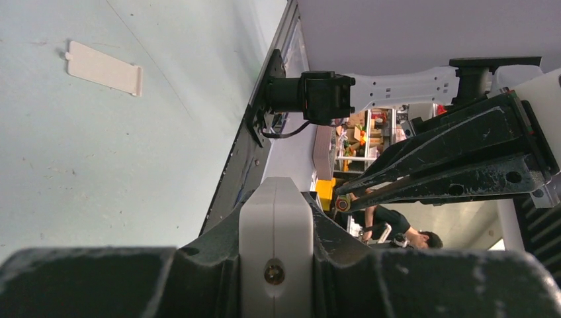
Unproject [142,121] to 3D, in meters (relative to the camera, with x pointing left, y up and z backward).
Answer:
(0.128, 0.035, -0.259)

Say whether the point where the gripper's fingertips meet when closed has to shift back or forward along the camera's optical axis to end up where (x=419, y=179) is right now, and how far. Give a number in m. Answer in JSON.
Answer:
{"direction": "forward", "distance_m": 0.054}

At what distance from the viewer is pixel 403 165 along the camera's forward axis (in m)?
0.20

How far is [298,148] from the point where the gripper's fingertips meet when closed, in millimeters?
620

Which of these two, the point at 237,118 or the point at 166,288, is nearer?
the point at 166,288

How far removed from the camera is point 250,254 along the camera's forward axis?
2.80 inches

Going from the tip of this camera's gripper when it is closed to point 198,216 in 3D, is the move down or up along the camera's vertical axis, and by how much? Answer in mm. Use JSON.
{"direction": "down", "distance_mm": 52}

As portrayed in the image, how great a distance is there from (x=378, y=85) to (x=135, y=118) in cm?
37.4

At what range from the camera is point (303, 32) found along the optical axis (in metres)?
0.76

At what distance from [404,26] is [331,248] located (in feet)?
2.47

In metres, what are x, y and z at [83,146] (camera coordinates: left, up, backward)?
(0.146, 0.010, -0.207)

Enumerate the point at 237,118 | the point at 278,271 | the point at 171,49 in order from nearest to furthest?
the point at 278,271 → the point at 171,49 → the point at 237,118

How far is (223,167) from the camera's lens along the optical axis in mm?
402

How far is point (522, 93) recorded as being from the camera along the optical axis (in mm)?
179

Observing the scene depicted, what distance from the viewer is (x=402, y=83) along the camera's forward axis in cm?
47.3

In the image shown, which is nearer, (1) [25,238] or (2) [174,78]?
(1) [25,238]

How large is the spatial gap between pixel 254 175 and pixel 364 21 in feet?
1.59

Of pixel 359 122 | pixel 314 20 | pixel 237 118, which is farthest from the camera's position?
pixel 359 122

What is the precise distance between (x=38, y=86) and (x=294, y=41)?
58.6 cm

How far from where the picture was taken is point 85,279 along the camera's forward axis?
1.25 inches

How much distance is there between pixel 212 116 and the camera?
0.37 metres

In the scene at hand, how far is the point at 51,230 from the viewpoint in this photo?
0.19 meters

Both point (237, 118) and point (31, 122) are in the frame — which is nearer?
point (31, 122)

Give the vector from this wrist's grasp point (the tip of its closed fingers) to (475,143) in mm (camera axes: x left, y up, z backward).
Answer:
(-126, 29, -32)

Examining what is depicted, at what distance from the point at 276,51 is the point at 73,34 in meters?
0.40

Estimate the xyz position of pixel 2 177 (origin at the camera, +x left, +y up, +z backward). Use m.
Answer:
(0.162, -0.010, -0.163)

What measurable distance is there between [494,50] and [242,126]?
65.4 cm
